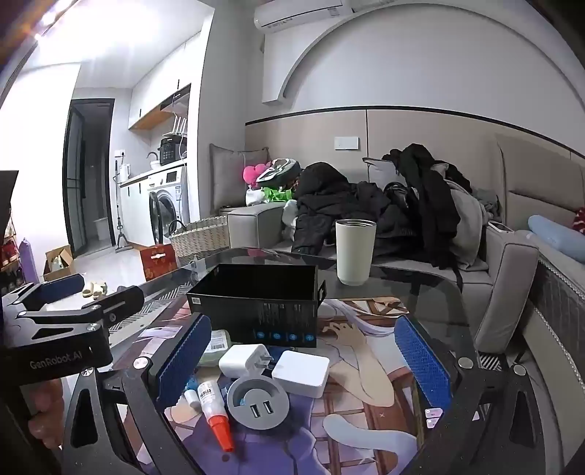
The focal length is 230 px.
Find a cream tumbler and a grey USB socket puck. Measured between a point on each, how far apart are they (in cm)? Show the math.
Cream tumbler: pixel (355, 252), depth ≈ 44.3 cm
Grey USB socket puck: pixel (258, 402), depth ≈ 16.9 cm
Gap across the image ≈ 19.9 cm
Depth gap = 44.3 − 16.9 = 27.4 cm
Distance = √(gap across the image² + depth gap²) = √(19.9² + 27.4²) = 33.9 cm
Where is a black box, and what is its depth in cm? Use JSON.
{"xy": [256, 303], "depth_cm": 26.8}
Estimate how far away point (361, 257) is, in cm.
44.6
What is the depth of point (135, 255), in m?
2.047
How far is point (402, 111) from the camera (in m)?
1.187
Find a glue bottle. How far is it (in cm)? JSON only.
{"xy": [216, 413], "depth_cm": 15.9}
